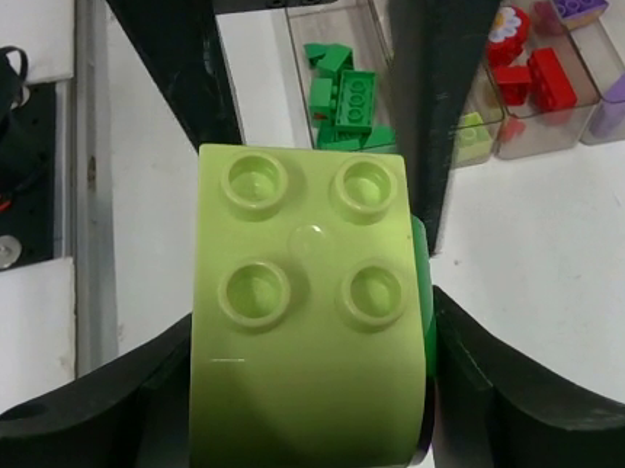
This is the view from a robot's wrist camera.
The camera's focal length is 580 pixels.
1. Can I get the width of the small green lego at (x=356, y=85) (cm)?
3.2 centimeters
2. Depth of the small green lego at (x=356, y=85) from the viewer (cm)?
51.9 centimeters
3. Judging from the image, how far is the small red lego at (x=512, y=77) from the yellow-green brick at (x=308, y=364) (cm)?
46.0 centimeters
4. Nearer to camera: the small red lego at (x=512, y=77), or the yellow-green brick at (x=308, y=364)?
the yellow-green brick
